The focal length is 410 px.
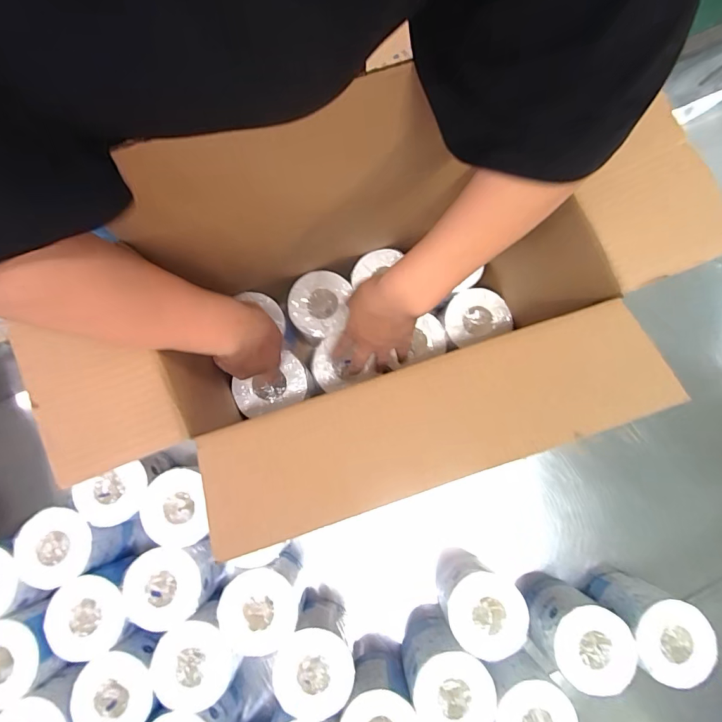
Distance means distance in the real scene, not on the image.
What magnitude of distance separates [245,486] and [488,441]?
19.9 cm

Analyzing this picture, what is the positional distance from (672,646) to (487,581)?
23.5cm

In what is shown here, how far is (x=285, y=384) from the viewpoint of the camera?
0.525m

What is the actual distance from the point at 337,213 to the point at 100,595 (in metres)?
0.560

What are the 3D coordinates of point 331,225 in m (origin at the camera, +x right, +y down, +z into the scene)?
(-0.035, -0.162, 0.486)

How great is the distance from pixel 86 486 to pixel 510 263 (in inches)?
25.21

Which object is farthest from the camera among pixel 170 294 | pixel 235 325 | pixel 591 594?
pixel 591 594

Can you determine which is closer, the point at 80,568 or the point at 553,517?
the point at 80,568

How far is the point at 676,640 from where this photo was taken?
1.662 ft

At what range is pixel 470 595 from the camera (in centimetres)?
51.9

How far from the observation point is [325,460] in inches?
13.11

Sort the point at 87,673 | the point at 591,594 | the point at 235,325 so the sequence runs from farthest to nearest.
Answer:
the point at 591,594 → the point at 87,673 → the point at 235,325

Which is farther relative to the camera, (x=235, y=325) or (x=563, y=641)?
(x=563, y=641)

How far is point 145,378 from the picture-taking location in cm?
34.8

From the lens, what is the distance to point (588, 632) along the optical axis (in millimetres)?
507

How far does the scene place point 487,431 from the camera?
1.106ft

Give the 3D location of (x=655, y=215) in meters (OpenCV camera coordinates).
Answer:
(0.261, -0.129, 0.361)

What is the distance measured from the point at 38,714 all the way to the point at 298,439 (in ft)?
1.695

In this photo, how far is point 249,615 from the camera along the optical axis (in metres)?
0.514

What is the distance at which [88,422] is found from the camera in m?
0.332

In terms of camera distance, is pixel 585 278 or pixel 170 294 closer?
pixel 170 294

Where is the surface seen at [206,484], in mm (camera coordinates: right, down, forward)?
(-123, 98, 325)
